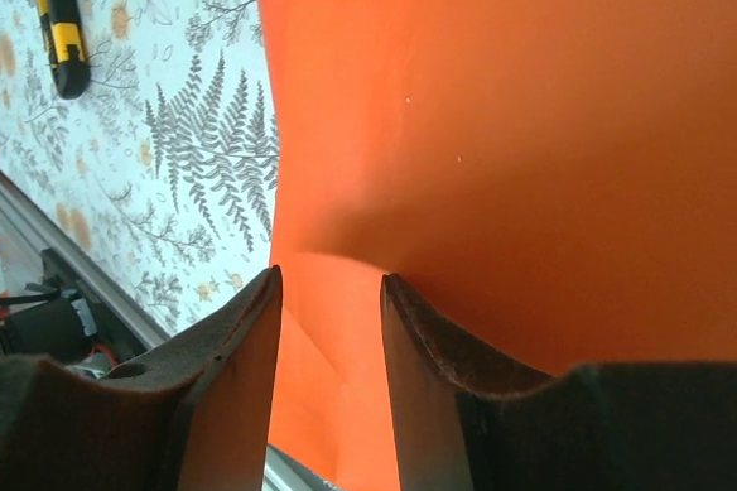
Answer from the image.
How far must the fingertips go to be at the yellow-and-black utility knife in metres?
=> 0.301
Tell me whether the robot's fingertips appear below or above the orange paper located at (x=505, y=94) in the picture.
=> below
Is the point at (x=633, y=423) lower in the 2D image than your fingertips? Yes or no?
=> yes
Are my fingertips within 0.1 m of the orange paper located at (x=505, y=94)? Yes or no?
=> yes
